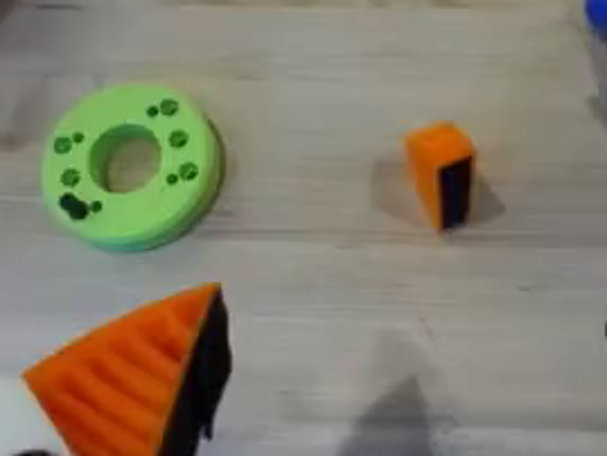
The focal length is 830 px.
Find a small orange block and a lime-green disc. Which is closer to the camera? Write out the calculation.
Small orange block: pixel (438, 147), depth ≈ 34.7 cm
Lime-green disc: pixel (122, 222), depth ≈ 41.0 cm
Compare the depths: 34.7 < 41.0
Closer to the camera: small orange block
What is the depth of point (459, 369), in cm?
40.1
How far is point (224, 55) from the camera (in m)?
0.46
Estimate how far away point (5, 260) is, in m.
0.43
